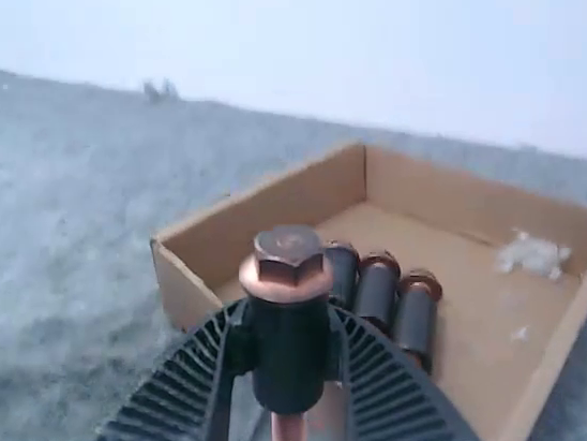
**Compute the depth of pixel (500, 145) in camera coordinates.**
40.1 cm

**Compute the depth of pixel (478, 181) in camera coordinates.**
26.1 cm

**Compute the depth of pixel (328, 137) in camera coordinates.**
42.1 cm

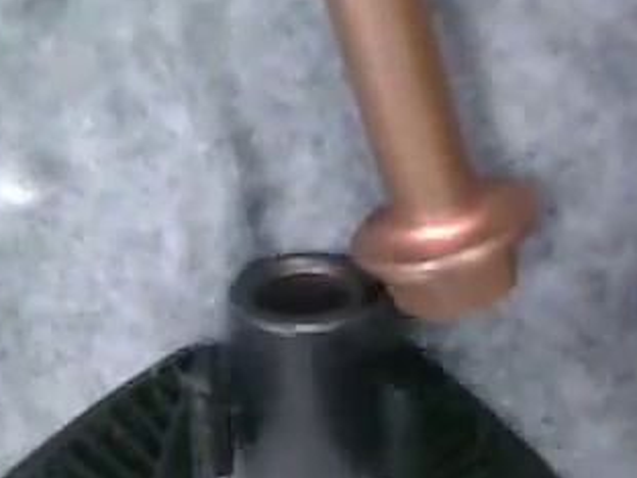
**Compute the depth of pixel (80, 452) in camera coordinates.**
10.2 cm

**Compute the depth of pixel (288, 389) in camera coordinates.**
10.8 cm

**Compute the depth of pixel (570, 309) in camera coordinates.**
12.0 cm

